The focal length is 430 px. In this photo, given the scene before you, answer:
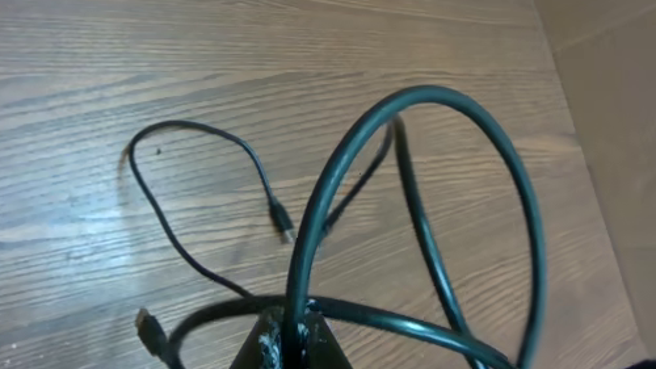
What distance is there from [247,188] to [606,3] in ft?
2.40

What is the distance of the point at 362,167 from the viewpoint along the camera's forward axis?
50.9 centimetres

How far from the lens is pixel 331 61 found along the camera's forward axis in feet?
1.70

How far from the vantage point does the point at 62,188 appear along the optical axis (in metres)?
0.33

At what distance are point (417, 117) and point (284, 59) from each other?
20.6 centimetres

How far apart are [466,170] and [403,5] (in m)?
0.25

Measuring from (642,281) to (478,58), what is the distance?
19.44 inches

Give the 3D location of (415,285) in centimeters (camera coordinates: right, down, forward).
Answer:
(10.3, 12.1, 51.9)

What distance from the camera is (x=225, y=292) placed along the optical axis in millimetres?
385

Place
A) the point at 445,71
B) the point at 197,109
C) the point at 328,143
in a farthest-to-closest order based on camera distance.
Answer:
1. the point at 445,71
2. the point at 328,143
3. the point at 197,109

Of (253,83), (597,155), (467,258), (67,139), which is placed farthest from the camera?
(597,155)

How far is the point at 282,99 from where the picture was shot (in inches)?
18.30

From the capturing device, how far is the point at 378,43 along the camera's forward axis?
57.0 centimetres

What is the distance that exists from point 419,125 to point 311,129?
0.17 metres

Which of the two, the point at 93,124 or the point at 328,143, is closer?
the point at 93,124

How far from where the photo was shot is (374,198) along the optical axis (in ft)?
1.67

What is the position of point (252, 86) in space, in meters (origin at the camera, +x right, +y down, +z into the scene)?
(-0.080, -0.104, 0.446)

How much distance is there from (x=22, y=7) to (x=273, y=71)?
23.5 cm

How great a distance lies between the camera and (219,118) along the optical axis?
416 millimetres

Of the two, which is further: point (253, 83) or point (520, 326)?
point (520, 326)

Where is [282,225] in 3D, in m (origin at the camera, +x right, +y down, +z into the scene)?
(-0.047, 0.041, 0.432)

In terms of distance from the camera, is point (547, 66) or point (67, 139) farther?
point (547, 66)

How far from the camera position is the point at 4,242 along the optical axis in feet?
0.97
